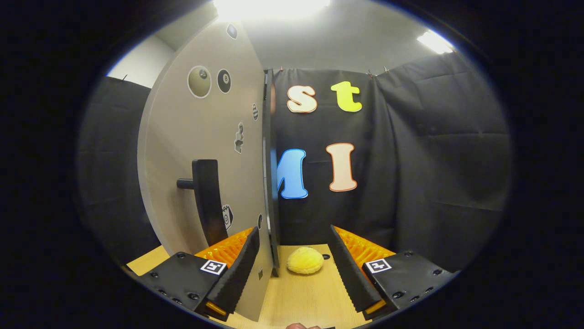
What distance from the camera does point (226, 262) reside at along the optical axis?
0.077 metres

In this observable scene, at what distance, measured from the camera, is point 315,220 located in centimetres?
82.8

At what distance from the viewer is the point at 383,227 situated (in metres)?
0.769

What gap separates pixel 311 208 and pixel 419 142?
833mm

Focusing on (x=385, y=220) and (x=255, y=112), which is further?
(x=385, y=220)

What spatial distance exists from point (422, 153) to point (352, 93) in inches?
24.77

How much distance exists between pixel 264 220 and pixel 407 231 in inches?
36.09

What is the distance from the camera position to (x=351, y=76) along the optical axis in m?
0.791

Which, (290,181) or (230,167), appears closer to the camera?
(230,167)

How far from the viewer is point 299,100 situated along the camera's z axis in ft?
2.668

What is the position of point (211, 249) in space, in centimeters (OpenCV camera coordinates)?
(-6.9, 7.4, 9.0)

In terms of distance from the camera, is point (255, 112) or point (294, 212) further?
point (294, 212)

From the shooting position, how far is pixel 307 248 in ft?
2.024

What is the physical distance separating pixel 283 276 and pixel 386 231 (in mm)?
698

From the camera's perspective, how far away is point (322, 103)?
2.661 ft

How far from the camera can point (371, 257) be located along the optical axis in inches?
3.21

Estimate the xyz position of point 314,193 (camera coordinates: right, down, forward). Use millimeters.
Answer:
(102, 145, 825)

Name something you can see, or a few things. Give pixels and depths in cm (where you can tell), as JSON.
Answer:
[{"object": "slipper", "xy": [305, 261], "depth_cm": 53.2}, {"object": "cabinet door", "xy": [201, 151]}]
